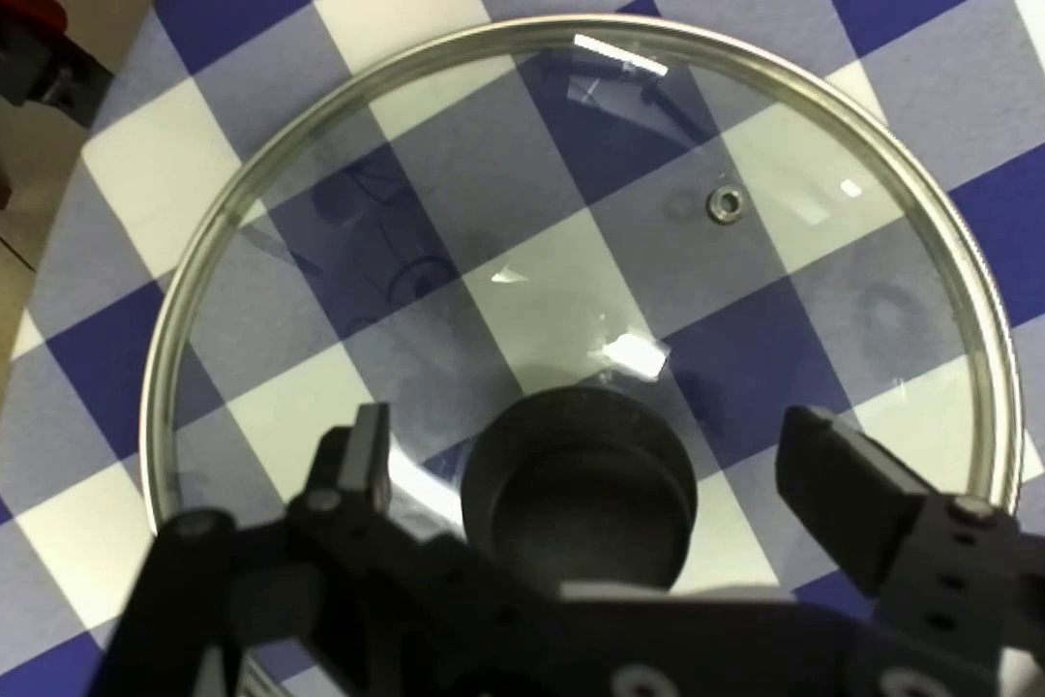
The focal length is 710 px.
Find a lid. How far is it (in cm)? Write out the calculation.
Position in the image: (586, 201)
Edge pixels: (191, 244), (1010, 347)
Size in pixels = √((1010 - 191)² + (347 - 244)²) = 825 px
Physical size ≈ 22.3 cm
Depth = focal length × physical size / size in pixels = 710 × 22.3 / 825 = 19.2 cm
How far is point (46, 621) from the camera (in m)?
0.227
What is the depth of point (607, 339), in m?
0.202
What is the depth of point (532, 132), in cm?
19.4
